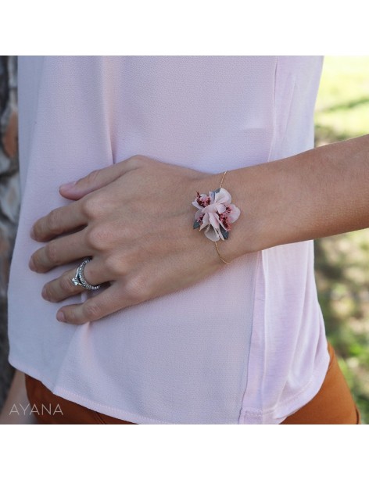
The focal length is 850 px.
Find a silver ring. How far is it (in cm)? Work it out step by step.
Pixel: (81, 278)
Opposite edges: (80, 263), (87, 289)
Apparent size = sqrt((87 - 80)**2 + (289 - 263)**2) = 27 px
Real size ~ 1.7 cm
Depth = focal length * real size / apparent size = 850 * 1.7 / 27 = 53.5 cm
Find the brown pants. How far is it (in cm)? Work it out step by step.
Pixel: (312, 413)
Opposite edges: (33, 408), (352, 401)
Apparent size = sqrt((352 - 33)**2 + (408 - 401)**2) = 319 px
Real size ~ 22.4 cm
Depth = focal length * real size / apparent size = 850 * 22.4 / 319 = 59.7 cm
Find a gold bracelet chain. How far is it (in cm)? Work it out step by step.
Pixel: (216, 245)
Opposite edges: (221, 260), (226, 170)
Apparent size = sqrt((226 - 221)**2 + (260 - 170)**2) = 90 px
Real size ~ 5.6 cm
Depth = focal length * real size / apparent size = 850 * 5.6 / 90 = 52.9 cm
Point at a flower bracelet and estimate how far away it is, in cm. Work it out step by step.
Pixel: (216, 214)
Opposite edges: (223, 173), (223, 262)
Apparent size = 262 - 173 = 89 px
Real size ~ 5.3 cm
Depth = focal length * real size / apparent size = 850 * 5.3 / 89 = 50.6 cm
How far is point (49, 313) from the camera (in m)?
0.58
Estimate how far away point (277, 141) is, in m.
0.54
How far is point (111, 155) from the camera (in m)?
0.55
